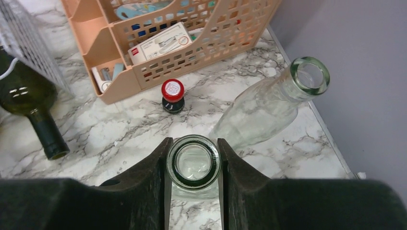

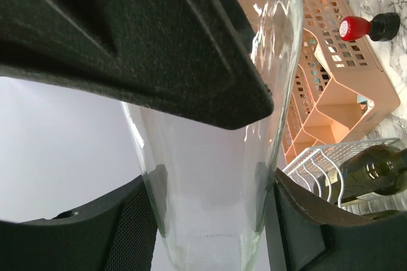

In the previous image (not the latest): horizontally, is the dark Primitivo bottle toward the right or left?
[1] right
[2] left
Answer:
[2]
